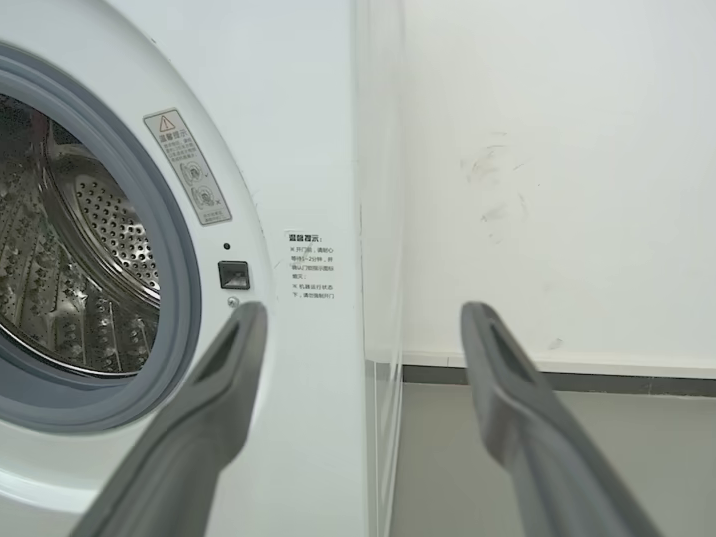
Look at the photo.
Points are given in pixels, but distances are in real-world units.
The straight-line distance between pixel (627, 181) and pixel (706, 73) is twenty centimetres.
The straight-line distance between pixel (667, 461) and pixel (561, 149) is fifty-seven centimetres.
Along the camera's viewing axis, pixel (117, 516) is six centimetres out.
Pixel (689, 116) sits eighty-two centimetres from the camera.
